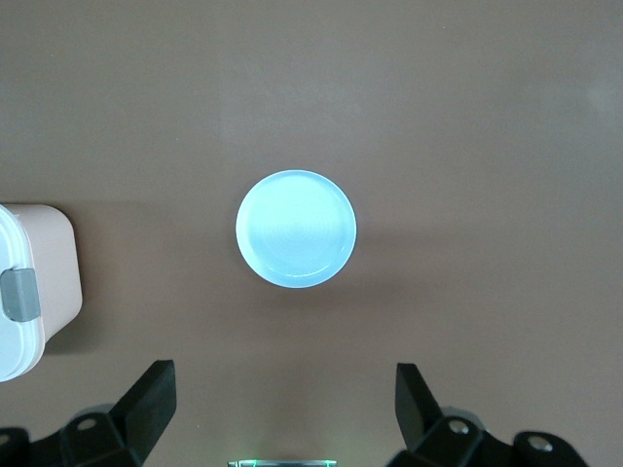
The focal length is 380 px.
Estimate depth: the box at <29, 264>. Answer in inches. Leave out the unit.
18.0
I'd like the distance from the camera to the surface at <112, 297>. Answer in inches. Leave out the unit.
24.5
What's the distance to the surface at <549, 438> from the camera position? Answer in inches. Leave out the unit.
3.8
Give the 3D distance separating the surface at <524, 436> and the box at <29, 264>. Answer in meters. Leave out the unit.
0.542
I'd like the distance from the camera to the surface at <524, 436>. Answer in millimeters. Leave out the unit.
99
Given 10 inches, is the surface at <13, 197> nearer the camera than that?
No
